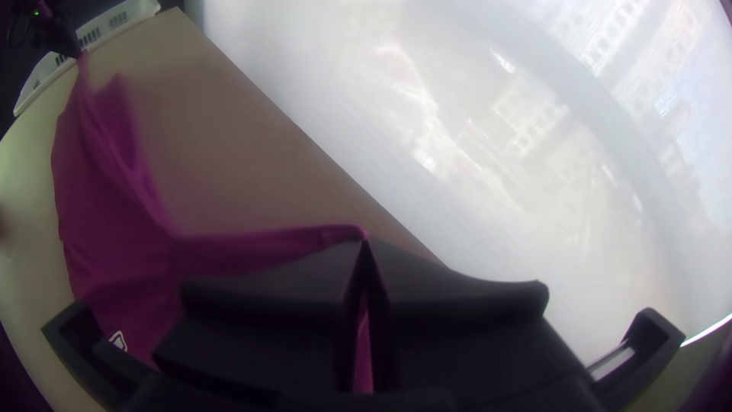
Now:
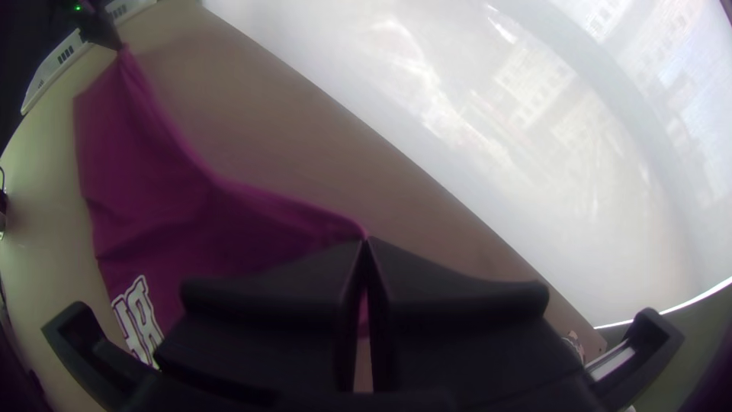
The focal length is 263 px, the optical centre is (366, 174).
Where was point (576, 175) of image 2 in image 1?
[569, 203]
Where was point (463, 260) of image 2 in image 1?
hidden
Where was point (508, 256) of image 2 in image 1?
hidden
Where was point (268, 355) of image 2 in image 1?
on the gripper
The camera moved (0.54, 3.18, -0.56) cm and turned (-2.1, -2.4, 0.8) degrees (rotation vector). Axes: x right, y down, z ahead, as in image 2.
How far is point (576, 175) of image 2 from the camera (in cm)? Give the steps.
Same point in image 1: (569, 203)
Lens distortion: too large to triangulate
Depth by eye ≈ 34.1 cm
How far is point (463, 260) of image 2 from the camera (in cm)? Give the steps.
Same point in image 1: hidden, so can't triangulate
Depth by eye ≈ 24.8 cm
